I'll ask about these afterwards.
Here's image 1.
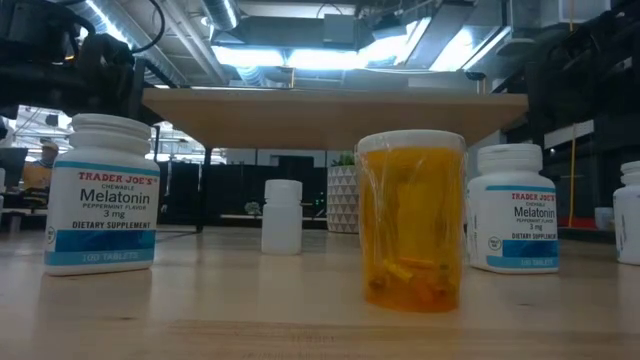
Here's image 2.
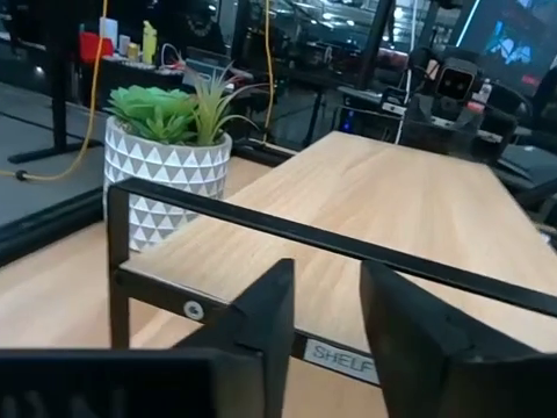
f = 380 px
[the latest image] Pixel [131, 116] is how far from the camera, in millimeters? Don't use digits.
Three hundred ninety millimetres.

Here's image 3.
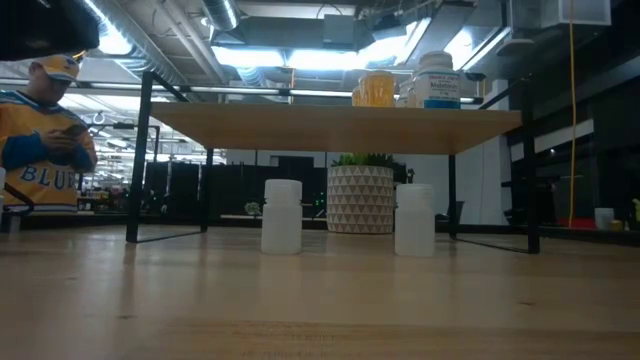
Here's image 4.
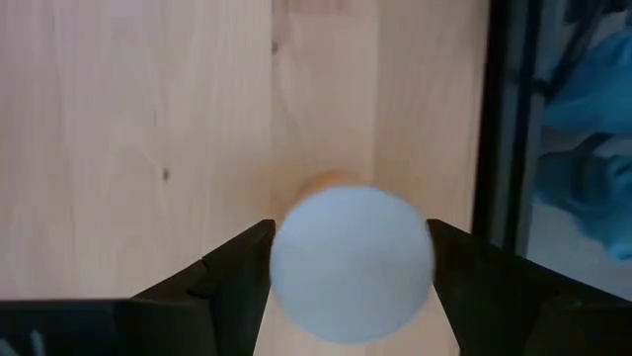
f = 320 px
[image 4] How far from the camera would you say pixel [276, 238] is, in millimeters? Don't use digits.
Eighty-three millimetres.

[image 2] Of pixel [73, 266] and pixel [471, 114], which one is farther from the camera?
Pixel [471, 114].

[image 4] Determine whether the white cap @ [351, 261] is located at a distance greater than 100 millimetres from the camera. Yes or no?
No.

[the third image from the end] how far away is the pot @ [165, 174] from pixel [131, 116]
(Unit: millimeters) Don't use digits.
Seventy-six millimetres.

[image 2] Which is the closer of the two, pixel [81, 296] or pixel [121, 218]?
Pixel [121, 218].

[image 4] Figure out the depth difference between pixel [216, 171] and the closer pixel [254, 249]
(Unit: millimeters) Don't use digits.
Sixty-four millimetres.

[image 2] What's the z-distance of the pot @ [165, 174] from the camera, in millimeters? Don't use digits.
Three hundred seventy millimetres.

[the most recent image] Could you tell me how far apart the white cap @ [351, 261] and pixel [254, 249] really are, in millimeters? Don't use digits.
Twenty-five millimetres.

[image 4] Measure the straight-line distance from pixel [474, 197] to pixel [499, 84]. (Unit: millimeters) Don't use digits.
Fifty-three millimetres.

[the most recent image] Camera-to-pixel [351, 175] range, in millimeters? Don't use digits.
One hundred forty-eight millimetres.

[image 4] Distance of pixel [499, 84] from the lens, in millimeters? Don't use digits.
One hundred forty-four millimetres.

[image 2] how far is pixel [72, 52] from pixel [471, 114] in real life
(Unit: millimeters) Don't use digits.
Two thousand two hundred fifty-six millimetres.

